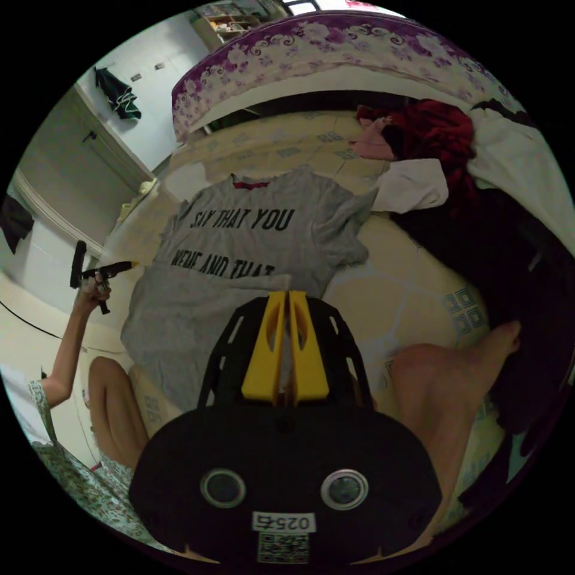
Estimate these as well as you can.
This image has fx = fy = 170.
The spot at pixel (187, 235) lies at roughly 17.6 inches from the camera.
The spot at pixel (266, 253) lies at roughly 12.7 inches from the camera.
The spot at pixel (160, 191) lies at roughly 32.1 inches from the camera.
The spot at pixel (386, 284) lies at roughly 9.4 inches from the camera.
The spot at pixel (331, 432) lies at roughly 1.6 inches from the camera.
